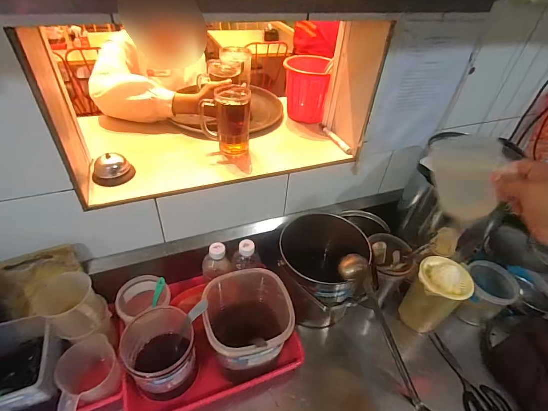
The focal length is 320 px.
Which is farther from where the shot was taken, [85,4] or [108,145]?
[108,145]

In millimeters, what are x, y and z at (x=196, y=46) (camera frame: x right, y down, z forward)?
(-260, -536, 1062)

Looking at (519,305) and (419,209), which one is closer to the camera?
(419,209)

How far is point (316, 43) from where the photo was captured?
1.711m

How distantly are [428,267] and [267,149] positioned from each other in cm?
47.3

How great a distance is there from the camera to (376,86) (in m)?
0.672

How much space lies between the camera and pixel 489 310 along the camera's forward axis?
0.788 m

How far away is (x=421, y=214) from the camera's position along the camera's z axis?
0.747 meters

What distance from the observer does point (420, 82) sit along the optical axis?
2.357ft

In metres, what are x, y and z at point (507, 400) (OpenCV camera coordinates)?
(0.497, 0.415, 0.672)

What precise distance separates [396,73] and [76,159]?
65.7 centimetres

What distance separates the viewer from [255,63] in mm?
2635

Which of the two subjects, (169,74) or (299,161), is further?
(169,74)

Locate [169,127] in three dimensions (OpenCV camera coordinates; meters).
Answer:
(-0.284, -0.212, 0.855)

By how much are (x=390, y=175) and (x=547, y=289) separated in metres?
0.536

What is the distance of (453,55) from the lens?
693mm

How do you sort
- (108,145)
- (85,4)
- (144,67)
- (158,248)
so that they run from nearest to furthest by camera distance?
(85,4) < (158,248) < (108,145) < (144,67)

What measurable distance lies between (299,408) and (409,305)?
34.8 centimetres

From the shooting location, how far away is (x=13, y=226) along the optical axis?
0.579 meters

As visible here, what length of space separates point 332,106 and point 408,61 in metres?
0.213

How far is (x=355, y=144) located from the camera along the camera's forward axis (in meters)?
0.774

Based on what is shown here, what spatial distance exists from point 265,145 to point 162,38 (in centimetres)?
52.5

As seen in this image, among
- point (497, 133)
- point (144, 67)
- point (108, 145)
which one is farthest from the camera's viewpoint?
point (144, 67)
